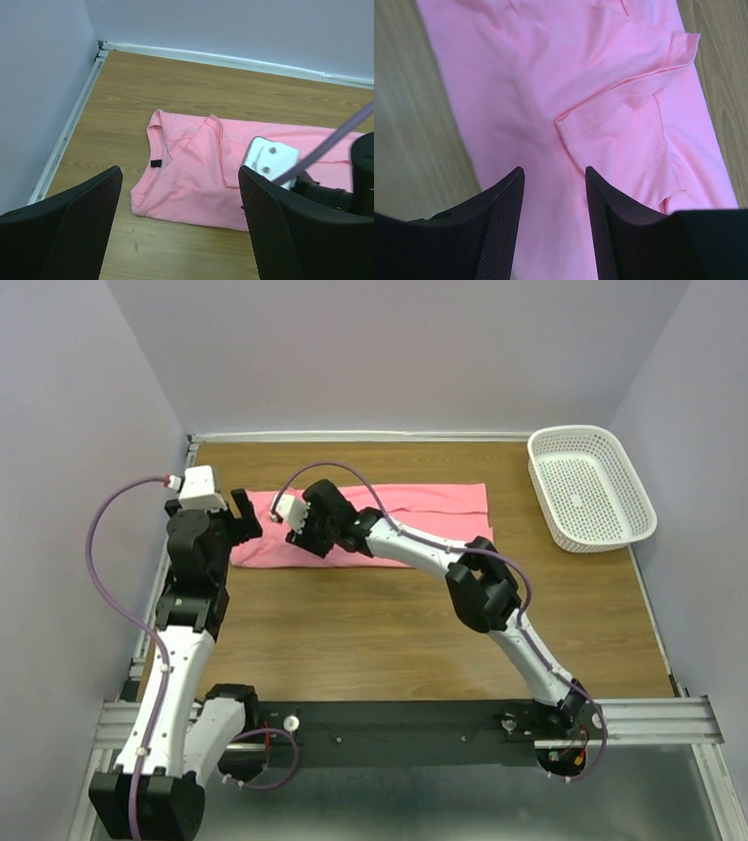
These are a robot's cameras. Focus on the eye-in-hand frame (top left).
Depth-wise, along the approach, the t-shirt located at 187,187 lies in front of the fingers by 0.12 m.
